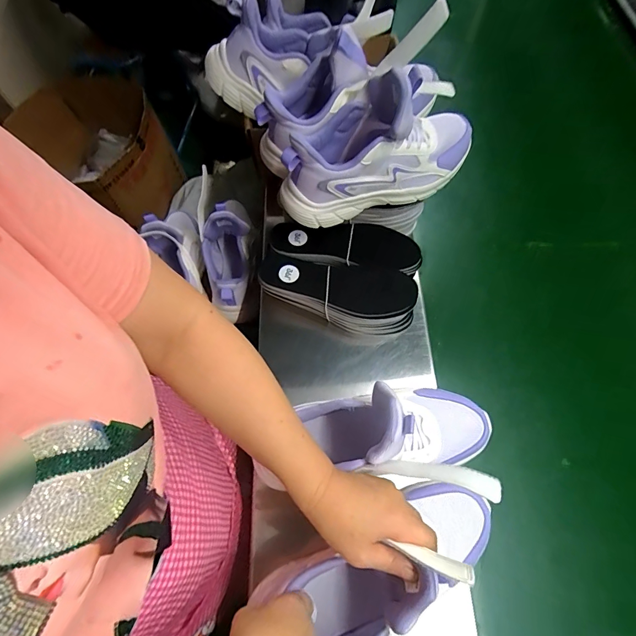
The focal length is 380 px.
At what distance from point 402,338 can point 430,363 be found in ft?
0.17

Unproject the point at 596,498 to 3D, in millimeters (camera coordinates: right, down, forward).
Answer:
(347, 225, 469)

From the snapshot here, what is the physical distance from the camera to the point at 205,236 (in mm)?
661

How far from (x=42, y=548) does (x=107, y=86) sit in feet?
5.77

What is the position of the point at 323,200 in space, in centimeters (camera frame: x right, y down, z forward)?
(0.7, -14.9, 47.9)

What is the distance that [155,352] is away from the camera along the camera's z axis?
0.966 ft

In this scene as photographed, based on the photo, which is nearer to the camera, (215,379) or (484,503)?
(215,379)

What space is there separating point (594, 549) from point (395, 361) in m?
0.32

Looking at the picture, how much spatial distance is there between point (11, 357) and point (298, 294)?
36.3 centimetres

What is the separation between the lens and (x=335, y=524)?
0.30 m

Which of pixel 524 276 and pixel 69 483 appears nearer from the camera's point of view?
pixel 69 483

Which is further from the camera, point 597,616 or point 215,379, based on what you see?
point 597,616

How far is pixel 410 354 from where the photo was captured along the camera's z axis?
52.6 centimetres

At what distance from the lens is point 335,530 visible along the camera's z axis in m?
0.30

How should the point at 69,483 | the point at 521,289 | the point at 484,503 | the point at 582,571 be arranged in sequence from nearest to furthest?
the point at 69,483 → the point at 484,503 → the point at 582,571 → the point at 521,289

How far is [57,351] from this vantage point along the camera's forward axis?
183 mm

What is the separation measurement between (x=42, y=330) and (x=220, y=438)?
1.149 feet

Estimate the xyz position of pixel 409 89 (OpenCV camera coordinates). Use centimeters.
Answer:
(9.8, -24.6, 40.5)

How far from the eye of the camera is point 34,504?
6.80 inches

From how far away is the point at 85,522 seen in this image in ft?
0.62

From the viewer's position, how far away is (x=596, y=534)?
453mm

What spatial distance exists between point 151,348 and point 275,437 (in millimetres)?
123

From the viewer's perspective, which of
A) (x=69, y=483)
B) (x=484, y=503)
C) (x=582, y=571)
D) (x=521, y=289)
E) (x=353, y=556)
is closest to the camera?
(x=69, y=483)
